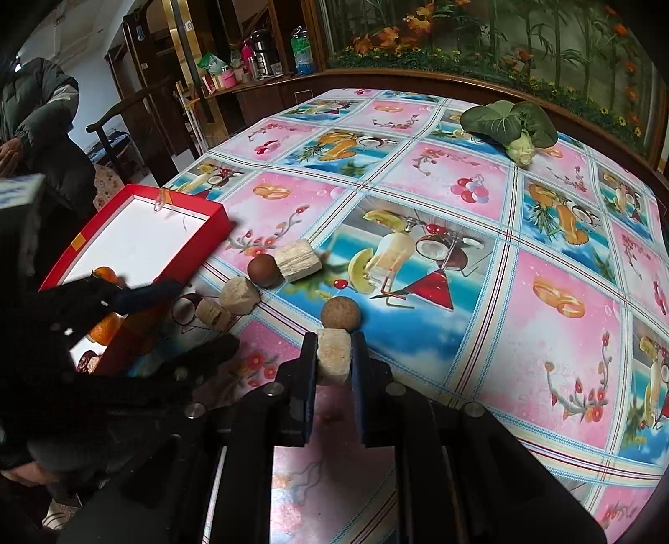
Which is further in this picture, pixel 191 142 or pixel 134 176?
pixel 134 176

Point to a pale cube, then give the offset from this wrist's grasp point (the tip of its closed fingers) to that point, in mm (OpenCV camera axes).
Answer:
(333, 354), offset (0, -4, -25)

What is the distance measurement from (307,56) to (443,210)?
1402 millimetres

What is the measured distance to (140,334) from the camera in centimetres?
15.9

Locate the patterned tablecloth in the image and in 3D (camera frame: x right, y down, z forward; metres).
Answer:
[418, 201], at (0.078, -0.066, 0.215)

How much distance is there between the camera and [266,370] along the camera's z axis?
0.142 meters

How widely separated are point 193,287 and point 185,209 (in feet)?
0.381

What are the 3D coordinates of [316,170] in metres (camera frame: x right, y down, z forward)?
(-0.017, -0.118, 0.273)

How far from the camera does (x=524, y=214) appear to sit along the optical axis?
0.618ft

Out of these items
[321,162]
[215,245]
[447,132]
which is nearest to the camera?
[215,245]

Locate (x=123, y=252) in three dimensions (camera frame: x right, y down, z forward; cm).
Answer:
(-24.8, -2.8, 23.2)

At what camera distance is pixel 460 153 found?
0.267 meters

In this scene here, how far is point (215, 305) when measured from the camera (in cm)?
15.7

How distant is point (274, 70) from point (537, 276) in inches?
68.17

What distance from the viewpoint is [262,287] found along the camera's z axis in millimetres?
181

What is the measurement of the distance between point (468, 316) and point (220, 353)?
0.150 m

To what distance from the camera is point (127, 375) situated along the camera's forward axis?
5.71 inches

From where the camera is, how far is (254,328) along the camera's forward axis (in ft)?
0.530

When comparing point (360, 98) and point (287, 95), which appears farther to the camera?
point (287, 95)
